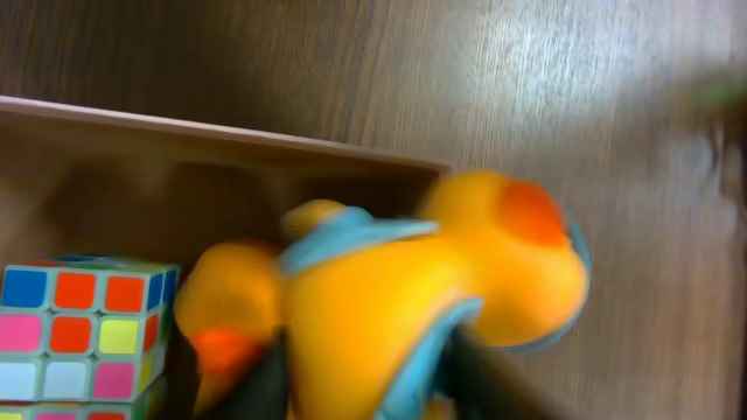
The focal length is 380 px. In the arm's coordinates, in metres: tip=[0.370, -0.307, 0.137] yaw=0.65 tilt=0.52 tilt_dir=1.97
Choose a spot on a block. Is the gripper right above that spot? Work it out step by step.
Block: at (25, 327)
Where the gripper would land: (338, 274)
Offset right in the picture ~ -0.136 m
Offset up in the picture ~ -0.014 m
Picture right, in the arm's axes = (cos(yaw), sin(yaw)) = (cos(0.65), sin(0.65)) = (0.796, 0.605)
Picture up, in the arm's axes = (-sin(yaw), cos(yaw)) = (-0.605, 0.796)
Move = offset right * picture right + offset up * picture up = -0.136 * (0.796, 0.605) + (-0.014) * (-0.605, 0.796) = (-0.100, -0.093) m
New position = tip + move = (0.370, -0.307) + (-0.100, -0.093) = (0.270, -0.400) m
Length of the move = sqrt((-0.100)**2 + (-0.093)**2) = 0.137 m
Lined up (within 0.02 m)? 0.137 >= 0.02, so no
